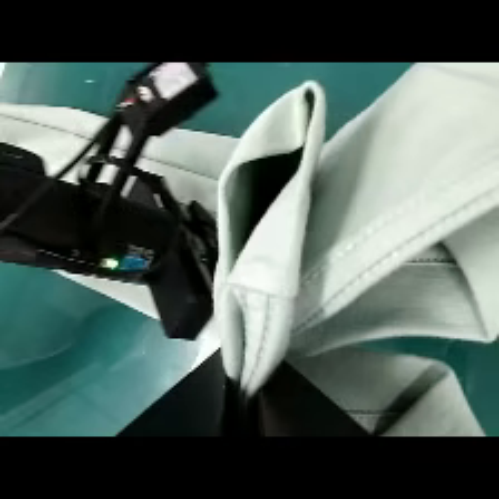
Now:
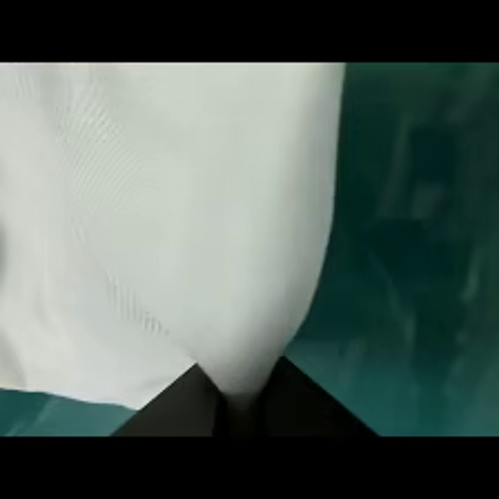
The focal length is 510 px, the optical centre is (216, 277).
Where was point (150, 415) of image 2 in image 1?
on the gripper
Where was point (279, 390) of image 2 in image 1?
on the gripper
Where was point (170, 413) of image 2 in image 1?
on the gripper
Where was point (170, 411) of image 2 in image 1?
on the gripper
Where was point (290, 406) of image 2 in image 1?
on the gripper
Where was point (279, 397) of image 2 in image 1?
on the gripper
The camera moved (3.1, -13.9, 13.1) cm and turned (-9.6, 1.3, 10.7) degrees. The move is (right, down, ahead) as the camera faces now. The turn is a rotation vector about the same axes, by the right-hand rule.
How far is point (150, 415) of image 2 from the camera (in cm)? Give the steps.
In image 1: it moves with the camera, so can't triangulate
Depth by eye: about 11.4 cm
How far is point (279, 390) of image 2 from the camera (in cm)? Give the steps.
In image 1: it moves with the camera, so can't triangulate
Depth by eye: about 12.8 cm
